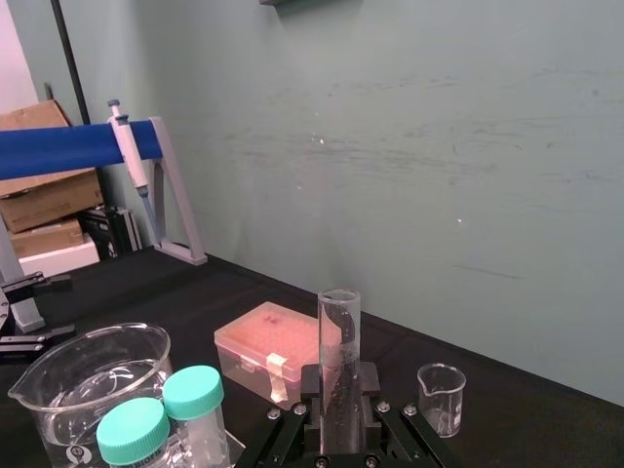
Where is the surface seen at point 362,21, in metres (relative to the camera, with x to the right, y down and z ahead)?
(0.086, -0.404, 0.705)

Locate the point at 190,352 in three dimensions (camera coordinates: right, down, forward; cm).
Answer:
(-15.4, 13.9, 47.2)

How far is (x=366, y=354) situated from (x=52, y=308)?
51.3 centimetres

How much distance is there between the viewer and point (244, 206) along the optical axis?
3.729 feet

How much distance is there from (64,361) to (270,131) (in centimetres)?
77.2

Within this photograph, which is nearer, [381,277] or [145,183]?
[145,183]

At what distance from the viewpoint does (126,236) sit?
5.465ft

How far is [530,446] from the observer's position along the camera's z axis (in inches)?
12.34

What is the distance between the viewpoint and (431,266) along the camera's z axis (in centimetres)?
76.4

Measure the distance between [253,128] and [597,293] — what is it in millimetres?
820

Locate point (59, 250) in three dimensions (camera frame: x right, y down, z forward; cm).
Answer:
(-107.7, 4.2, 160.2)

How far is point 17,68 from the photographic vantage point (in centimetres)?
218.3

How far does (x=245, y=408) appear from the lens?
38.0cm

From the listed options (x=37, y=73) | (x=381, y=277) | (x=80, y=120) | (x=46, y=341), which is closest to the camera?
(x=46, y=341)

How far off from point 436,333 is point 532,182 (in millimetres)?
366

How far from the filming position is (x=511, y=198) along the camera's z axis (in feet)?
2.037

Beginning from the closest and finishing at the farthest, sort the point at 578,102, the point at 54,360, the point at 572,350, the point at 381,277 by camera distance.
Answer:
the point at 54,360, the point at 578,102, the point at 572,350, the point at 381,277

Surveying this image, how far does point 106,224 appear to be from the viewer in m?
1.643

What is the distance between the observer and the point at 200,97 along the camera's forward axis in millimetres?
1123

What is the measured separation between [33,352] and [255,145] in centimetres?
77.1

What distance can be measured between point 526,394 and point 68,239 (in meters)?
1.774

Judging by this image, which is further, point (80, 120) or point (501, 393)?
point (80, 120)
